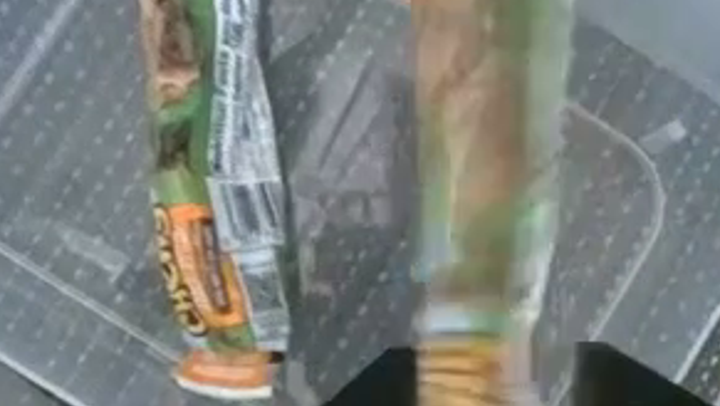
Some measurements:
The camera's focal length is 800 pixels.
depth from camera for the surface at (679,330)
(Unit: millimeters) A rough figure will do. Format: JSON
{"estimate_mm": 224}

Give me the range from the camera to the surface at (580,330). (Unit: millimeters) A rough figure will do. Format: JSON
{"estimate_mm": 222}

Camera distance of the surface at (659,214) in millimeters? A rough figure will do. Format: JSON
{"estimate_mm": 226}

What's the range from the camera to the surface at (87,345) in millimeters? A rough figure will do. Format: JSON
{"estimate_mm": 216}

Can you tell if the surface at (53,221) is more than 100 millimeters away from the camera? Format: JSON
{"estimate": true}

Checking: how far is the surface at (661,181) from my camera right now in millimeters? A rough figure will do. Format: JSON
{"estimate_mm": 227}

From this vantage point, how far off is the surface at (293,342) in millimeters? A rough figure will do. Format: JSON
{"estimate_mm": 218}

